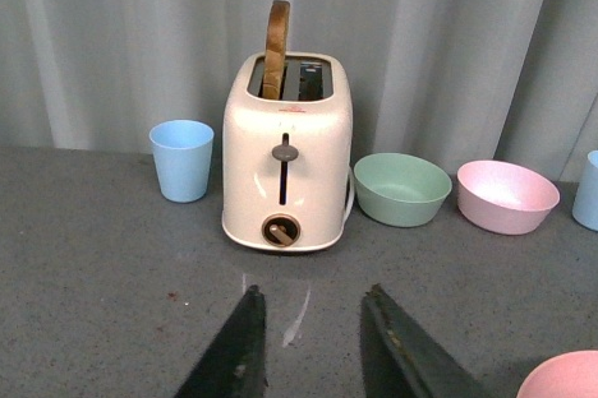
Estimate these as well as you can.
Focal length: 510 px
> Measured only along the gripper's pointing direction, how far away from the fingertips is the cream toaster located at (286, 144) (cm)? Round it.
35 centimeters.
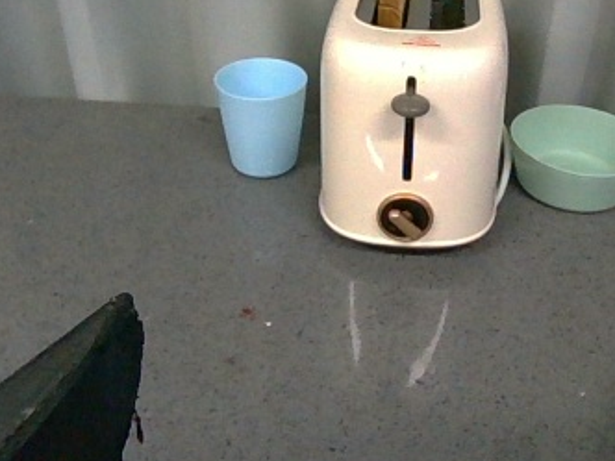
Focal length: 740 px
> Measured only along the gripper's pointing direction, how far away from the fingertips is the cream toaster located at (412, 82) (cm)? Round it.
36 centimeters.
